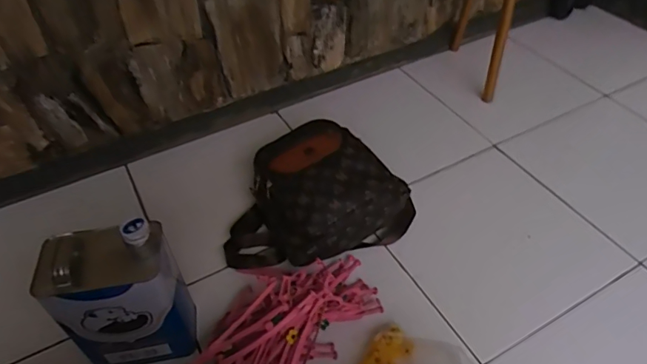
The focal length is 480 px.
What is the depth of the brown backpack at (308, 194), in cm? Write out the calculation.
Endpoints: (232, 226), (410, 226)
Physical span ~ 35.9 cm
Span in the image = 410 - 232 = 178 px
Depth = focal length * physical span / span in the image = 480 * 35.9 / 178 = 96.8 cm
